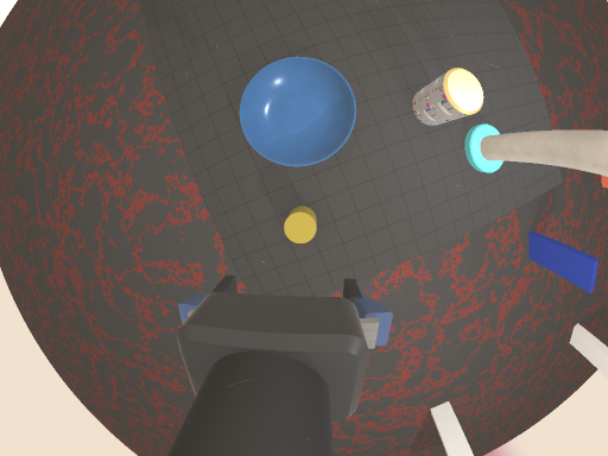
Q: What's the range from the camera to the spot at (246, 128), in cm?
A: 34.7 cm.
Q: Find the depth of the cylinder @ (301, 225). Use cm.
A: 35.8 cm.
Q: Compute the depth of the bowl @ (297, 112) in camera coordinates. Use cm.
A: 36.9 cm.
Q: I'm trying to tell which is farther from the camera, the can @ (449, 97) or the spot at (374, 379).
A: The spot at (374, 379).
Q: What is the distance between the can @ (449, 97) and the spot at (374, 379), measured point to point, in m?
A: 1.668 m.
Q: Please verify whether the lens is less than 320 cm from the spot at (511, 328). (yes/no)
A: Yes.
